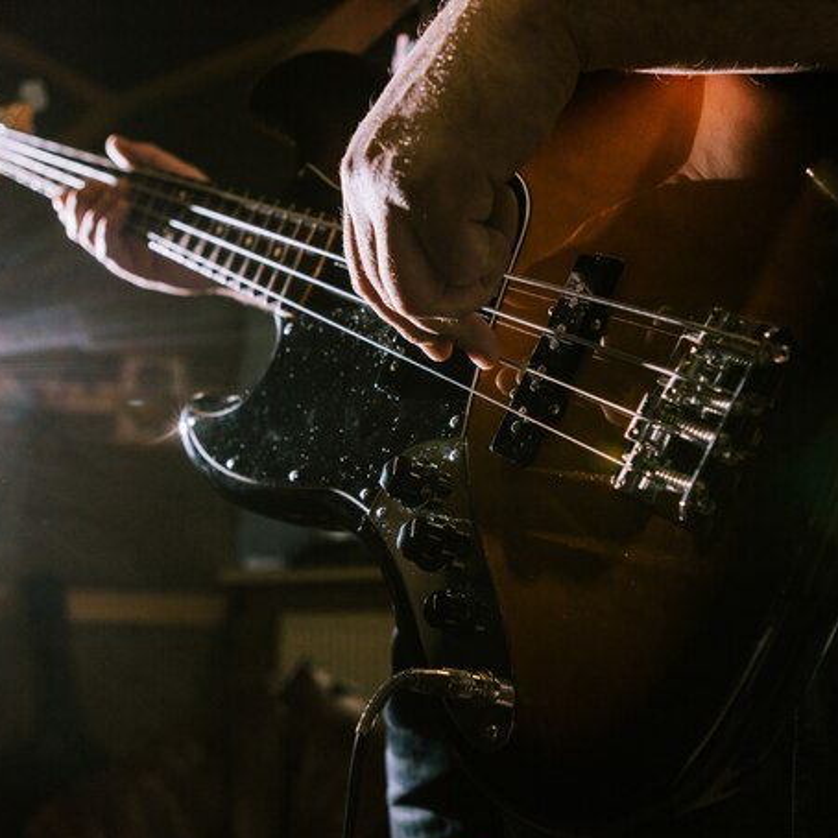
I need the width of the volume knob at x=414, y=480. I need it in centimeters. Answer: Roughly 2.2cm
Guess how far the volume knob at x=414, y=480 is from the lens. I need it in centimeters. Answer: Roughly 53.1cm
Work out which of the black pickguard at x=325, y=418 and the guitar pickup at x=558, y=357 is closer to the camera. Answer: The guitar pickup
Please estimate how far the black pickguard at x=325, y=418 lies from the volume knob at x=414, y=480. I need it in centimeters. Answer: Roughly 9.4cm
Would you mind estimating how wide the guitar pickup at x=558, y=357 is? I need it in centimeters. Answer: Roughly 1.9cm
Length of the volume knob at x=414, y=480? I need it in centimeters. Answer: Roughly 3.2cm
